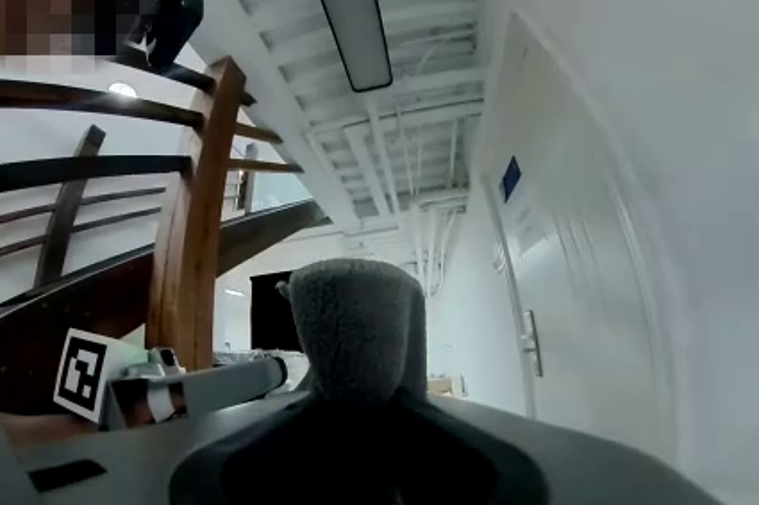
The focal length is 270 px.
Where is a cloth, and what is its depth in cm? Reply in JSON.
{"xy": [358, 323], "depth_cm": 8.9}
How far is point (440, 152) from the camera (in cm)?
224.3
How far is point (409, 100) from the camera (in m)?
1.51
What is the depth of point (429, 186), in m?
2.68
